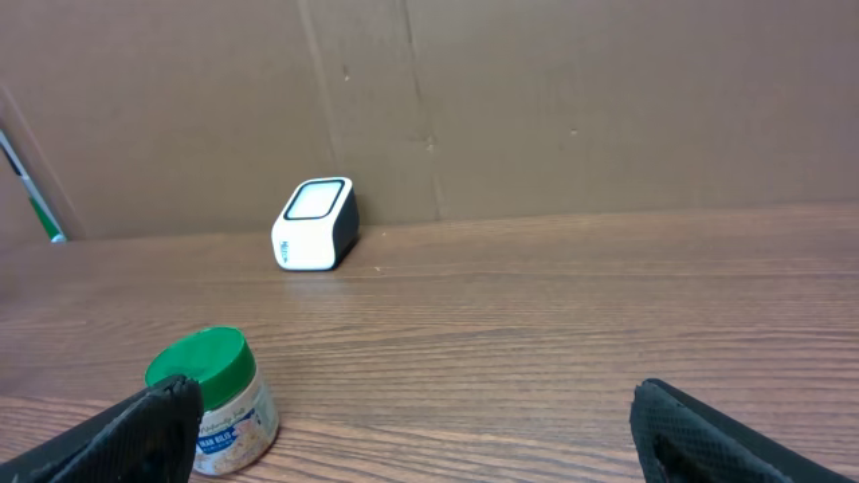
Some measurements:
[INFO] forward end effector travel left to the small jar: 16.3 centimeters
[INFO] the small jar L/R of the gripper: left
